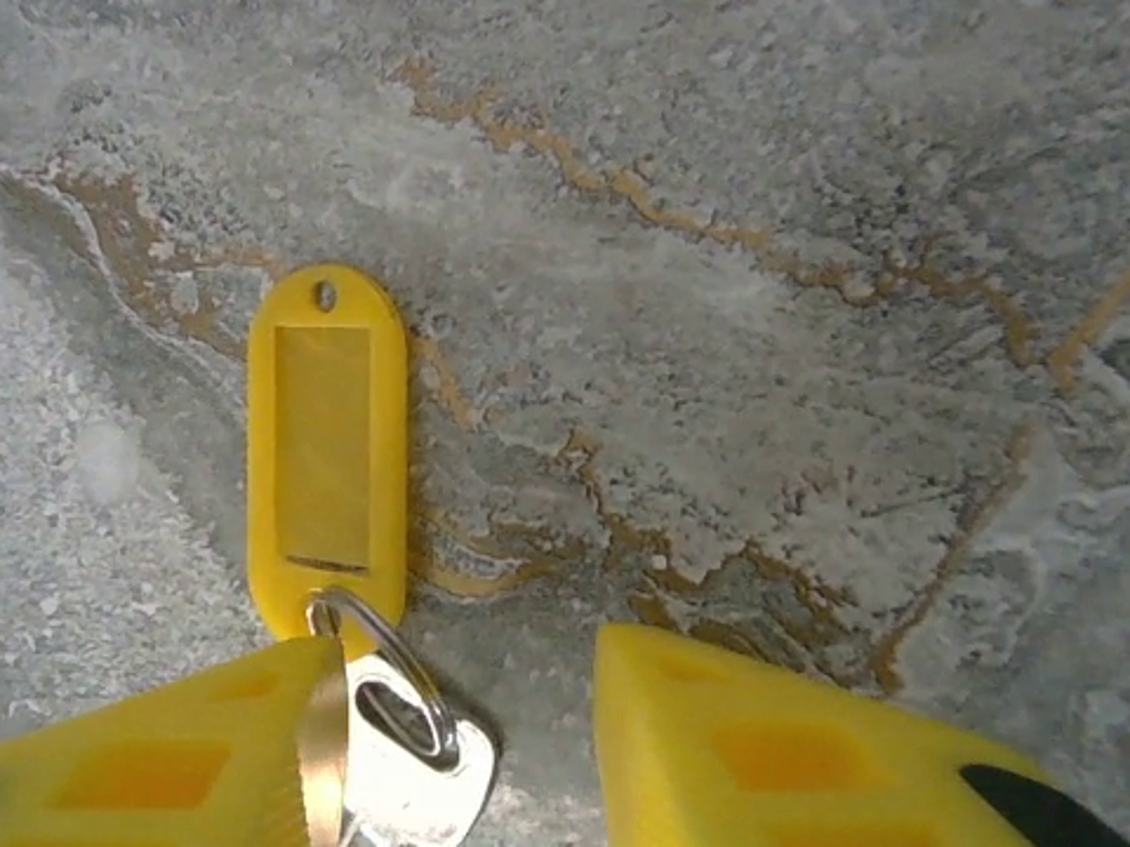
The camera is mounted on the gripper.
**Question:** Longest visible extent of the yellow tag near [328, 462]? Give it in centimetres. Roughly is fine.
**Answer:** approx. 4 centimetres

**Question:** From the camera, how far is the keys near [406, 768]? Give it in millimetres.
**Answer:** approx. 114 millimetres

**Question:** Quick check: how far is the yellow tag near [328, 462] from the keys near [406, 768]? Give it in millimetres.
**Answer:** approx. 39 millimetres

